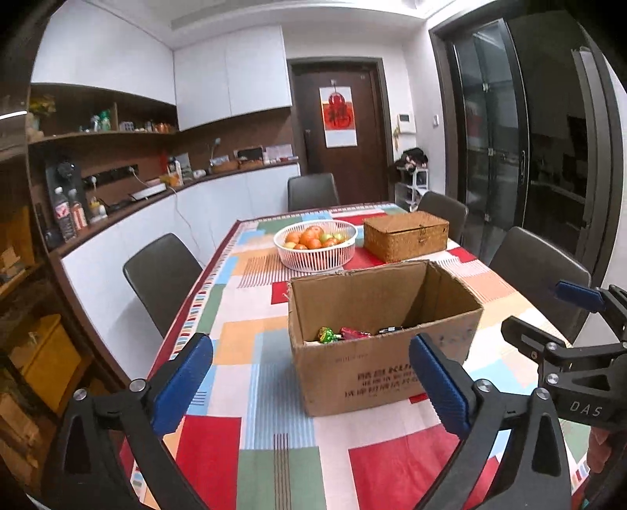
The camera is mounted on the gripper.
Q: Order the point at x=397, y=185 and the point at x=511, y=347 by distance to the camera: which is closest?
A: The point at x=511, y=347.
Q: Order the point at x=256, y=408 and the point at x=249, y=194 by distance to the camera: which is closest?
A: The point at x=256, y=408.
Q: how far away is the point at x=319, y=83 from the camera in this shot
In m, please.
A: 1.94m.
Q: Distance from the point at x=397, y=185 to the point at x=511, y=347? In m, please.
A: 2.25m.
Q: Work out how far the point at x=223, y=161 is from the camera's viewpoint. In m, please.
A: 1.99m.
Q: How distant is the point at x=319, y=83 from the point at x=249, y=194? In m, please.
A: 1.39m.
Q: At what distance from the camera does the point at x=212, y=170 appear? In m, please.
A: 1.93m.
